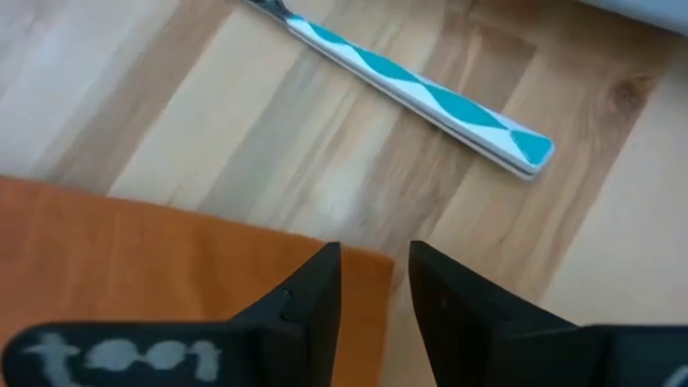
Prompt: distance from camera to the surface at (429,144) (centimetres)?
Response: It's 13.7 cm away.

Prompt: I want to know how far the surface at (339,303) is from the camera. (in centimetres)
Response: About 9.1 cm.

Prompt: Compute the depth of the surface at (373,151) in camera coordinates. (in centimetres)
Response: It's about 14.0 cm away.

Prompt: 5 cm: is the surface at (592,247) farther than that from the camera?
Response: Yes

